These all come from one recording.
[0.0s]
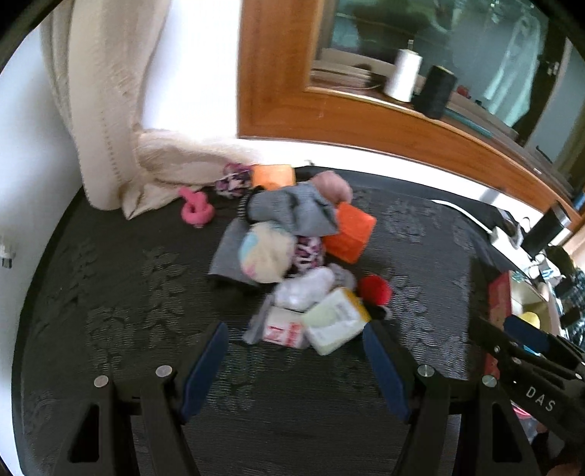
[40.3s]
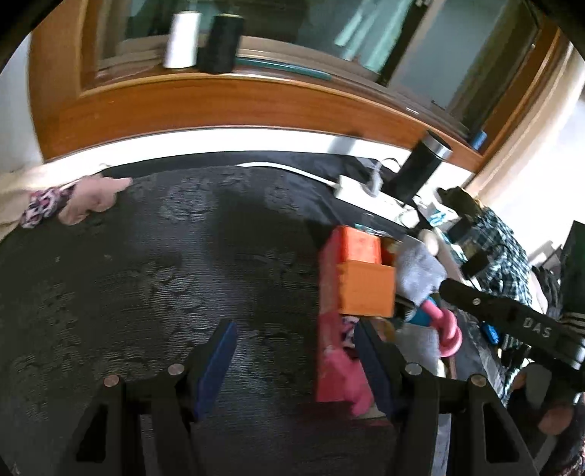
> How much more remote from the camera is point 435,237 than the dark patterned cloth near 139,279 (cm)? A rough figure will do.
18 centimeters
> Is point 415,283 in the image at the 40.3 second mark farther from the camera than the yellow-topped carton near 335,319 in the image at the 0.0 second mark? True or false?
true
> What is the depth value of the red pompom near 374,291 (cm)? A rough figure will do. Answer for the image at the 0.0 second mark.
26 centimeters
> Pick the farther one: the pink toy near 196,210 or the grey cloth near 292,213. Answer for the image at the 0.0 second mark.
the pink toy
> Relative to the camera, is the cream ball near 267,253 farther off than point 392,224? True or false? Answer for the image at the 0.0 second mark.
false
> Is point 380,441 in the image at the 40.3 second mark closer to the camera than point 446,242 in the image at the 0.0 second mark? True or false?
true
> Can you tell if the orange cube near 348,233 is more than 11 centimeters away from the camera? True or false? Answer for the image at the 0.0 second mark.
true
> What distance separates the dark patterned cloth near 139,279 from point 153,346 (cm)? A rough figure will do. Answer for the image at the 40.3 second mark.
8 centimeters
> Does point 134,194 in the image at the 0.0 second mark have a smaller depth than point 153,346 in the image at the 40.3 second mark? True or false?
false
